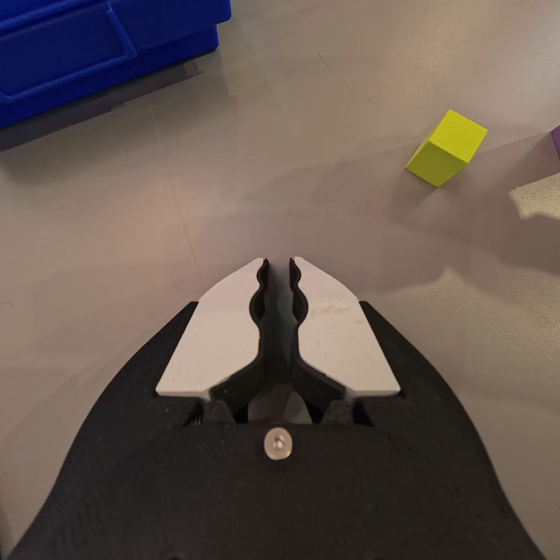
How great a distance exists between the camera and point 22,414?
0.432 feet

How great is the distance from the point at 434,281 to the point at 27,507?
259mm

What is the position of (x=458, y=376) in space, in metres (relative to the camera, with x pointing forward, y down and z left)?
(0.136, 0.056, -0.104)

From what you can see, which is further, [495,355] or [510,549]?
[495,355]

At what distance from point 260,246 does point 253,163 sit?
5.8cm

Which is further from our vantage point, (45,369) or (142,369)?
(45,369)

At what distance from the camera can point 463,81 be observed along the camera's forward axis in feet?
0.552

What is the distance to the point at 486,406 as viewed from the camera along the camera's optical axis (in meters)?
0.134

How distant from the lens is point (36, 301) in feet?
0.465

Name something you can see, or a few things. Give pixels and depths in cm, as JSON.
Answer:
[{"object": "yellow-green cube", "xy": [446, 151], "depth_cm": 13.2}, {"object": "blue plastic bin", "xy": [91, 54], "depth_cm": 13.1}]

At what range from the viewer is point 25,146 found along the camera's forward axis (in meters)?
0.158

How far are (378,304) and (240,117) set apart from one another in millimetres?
156

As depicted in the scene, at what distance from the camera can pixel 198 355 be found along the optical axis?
0.072 meters

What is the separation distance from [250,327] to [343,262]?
0.087 m

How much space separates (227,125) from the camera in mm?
162

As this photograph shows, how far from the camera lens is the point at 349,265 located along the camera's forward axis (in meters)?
0.147

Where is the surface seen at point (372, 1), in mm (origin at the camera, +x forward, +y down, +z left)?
(179, -212, -70)

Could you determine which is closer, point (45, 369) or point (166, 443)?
point (166, 443)
